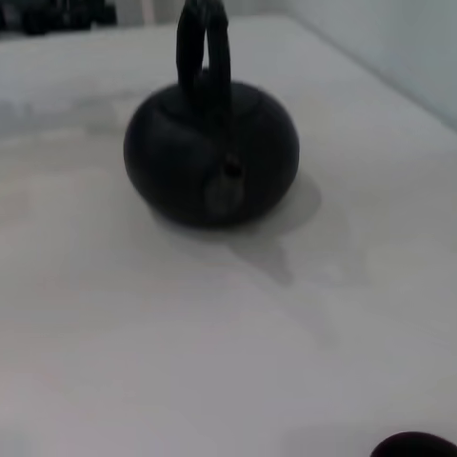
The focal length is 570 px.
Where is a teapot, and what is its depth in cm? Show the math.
Location: (211, 154)
Edges: (125, 165), (256, 88)
Size in pixels = √((256 − 125)² + (165 − 88)²) = 152 px
Actual size ≈ 10.9 cm
Distance from the camera = focal length × actual size / size in pixels = 570 × 10.9 / 152 = 40.9 cm
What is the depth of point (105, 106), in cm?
59.2
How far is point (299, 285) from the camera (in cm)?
37.7
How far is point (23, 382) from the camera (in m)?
0.315
